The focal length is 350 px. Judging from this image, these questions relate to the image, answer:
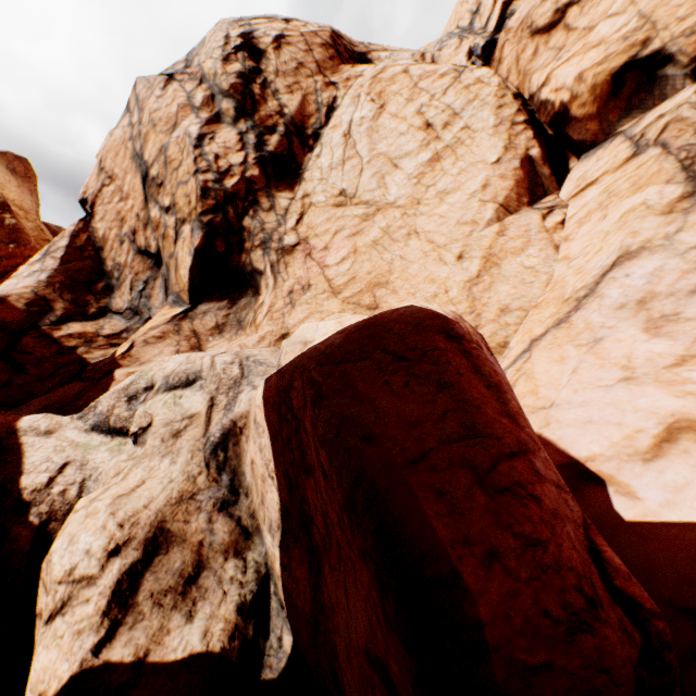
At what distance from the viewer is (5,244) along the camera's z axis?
1487 inches

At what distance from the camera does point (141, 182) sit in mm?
18047

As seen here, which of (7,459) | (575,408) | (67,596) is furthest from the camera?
(7,459)

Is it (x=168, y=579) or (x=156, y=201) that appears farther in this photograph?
(x=156, y=201)

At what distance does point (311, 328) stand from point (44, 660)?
4464 mm

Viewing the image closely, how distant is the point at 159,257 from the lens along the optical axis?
17.5m

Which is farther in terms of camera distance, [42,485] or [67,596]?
[42,485]

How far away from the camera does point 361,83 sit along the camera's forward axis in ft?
56.3

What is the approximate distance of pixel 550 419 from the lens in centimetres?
557

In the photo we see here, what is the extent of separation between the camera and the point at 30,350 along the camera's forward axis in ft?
50.3

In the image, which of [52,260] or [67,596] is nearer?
[67,596]

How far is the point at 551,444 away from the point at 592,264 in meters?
5.04

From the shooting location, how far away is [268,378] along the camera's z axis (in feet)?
12.7

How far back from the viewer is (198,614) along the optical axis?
153 inches

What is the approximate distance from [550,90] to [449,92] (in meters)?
3.99

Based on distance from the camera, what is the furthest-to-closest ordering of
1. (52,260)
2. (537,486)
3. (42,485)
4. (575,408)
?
(52,260), (42,485), (575,408), (537,486)

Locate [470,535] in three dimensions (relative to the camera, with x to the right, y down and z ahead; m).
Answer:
(0.60, 0.91, 1.69)

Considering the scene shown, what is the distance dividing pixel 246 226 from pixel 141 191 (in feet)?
25.2

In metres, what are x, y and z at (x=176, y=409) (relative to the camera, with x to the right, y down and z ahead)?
(-2.84, 1.02, 5.76)

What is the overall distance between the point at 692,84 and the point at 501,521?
45.7 feet

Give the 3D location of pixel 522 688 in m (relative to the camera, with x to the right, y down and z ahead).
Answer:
(0.71, 1.39, 1.42)

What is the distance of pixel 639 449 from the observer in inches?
166

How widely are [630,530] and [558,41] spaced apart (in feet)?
60.4
